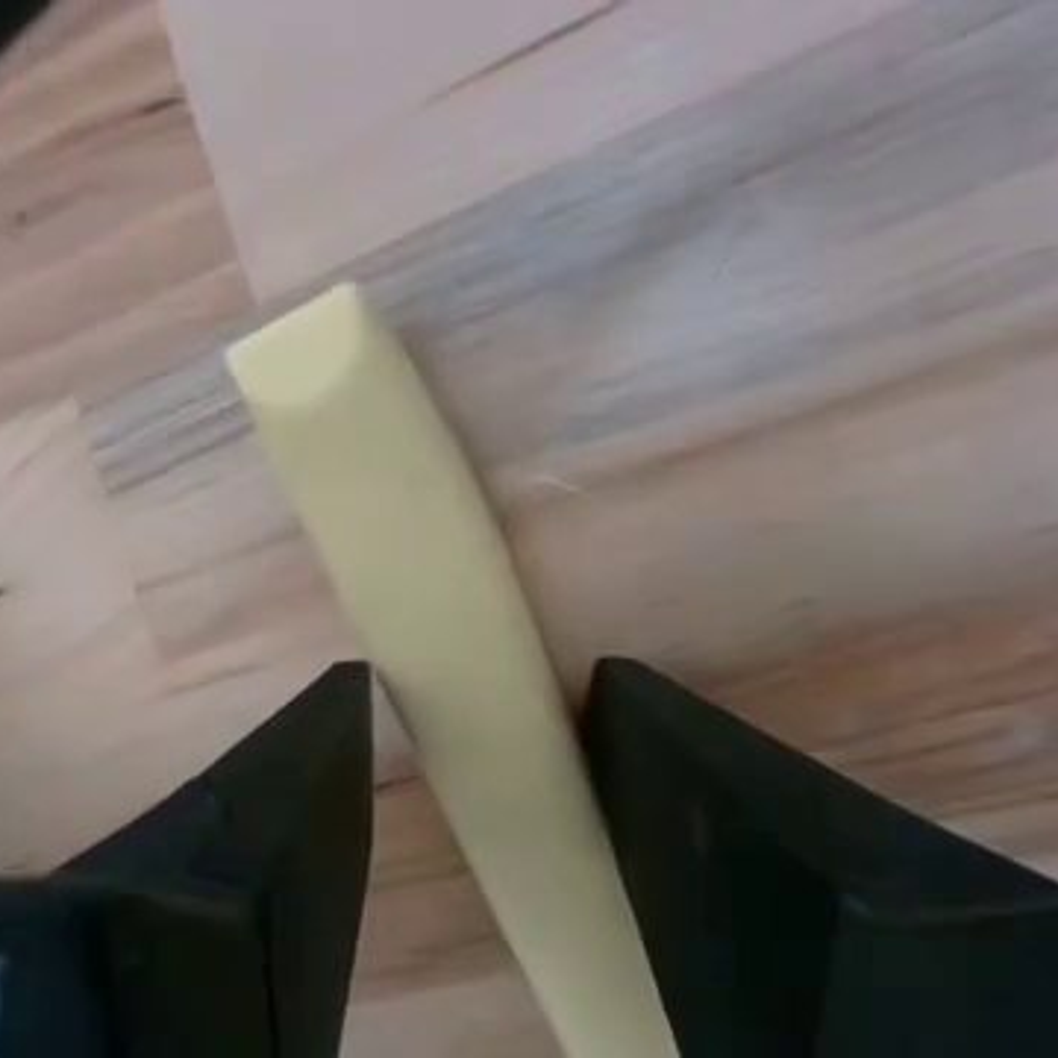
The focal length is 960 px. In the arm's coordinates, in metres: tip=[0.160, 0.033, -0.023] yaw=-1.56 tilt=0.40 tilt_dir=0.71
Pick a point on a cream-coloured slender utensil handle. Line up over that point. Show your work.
Cream-coloured slender utensil handle: at (418, 559)
Spot straight below the gripper: (496, 705)
Gap right in the picture ~ -0.009 m
Gap up in the picture ~ 0.017 m
Picture right, in the arm's axes = (cos(yaw), sin(yaw)) = (cos(-1.56), sin(-1.56)) = (0.011, -1.000)
Picture up, in the arm's axes = (-sin(yaw), cos(yaw)) = (1.000, 0.011)
Move = gap right * picture right + gap up * picture up = -0.009 * (0.011, -1.000) + 0.017 * (1.000, 0.011) = (0.017, 0.009) m
New position = tip + move = (0.160, 0.033) + (0.017, 0.009) = (0.177, 0.042) m
Distance to move = sqrt(0.017**2 + 0.009**2) = 0.019 m
Lined up to begin with (within 0.02 m)? 0.019 < 0.02, so yes
